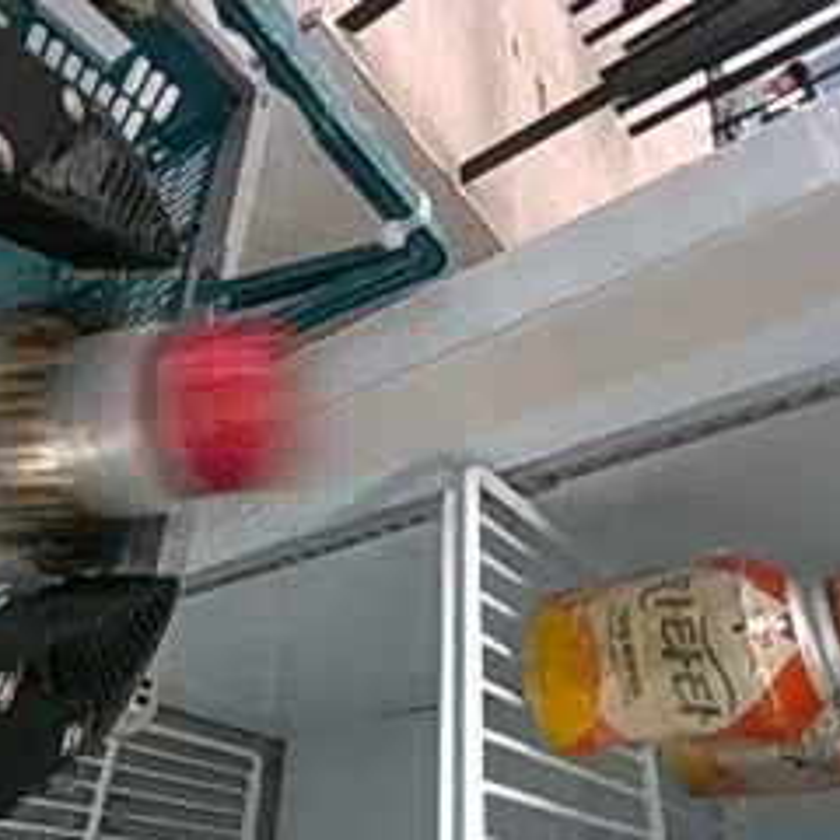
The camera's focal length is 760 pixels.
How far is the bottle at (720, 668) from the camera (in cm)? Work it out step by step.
Physical size ~ 5.9 cm
Edge pixels: (713, 558), (725, 736)
Size in the image = sqrt((725 - 713)**2 + (736 - 558)**2) = 178 px
Depth = focal length * physical size / size in the image = 760 * 5.9 / 178 = 25.2 cm
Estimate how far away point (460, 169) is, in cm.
112.5
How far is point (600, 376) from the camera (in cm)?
28.6
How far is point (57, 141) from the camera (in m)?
0.140
